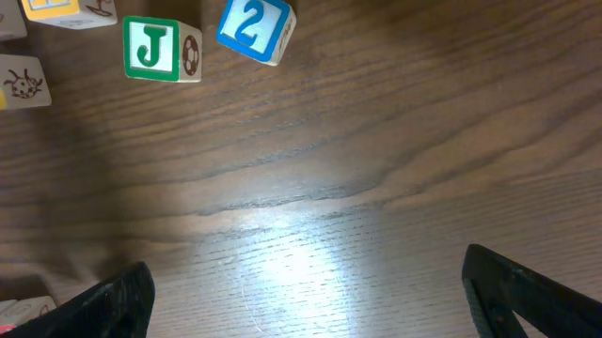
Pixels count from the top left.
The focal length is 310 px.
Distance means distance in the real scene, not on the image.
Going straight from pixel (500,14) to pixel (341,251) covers 6.6 in.
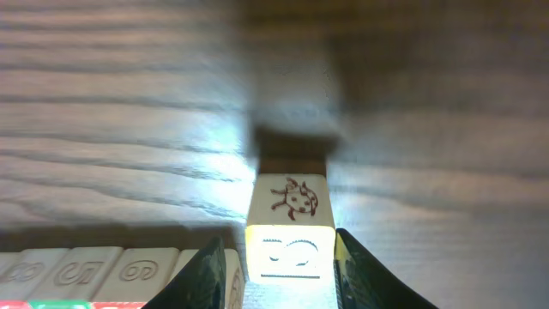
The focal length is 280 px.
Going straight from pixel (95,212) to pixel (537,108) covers 7.4 in.
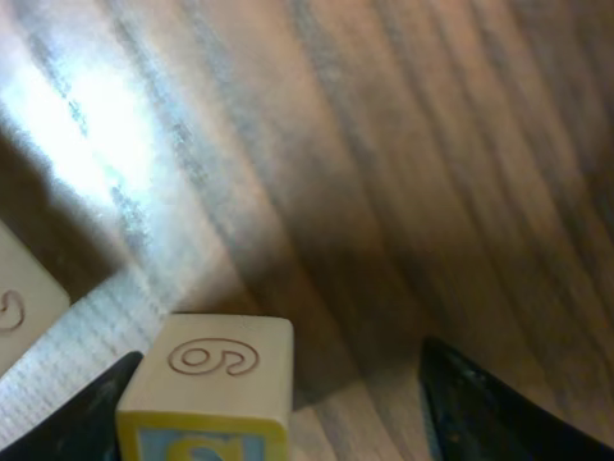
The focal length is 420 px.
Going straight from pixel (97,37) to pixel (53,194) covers 1.4 in.
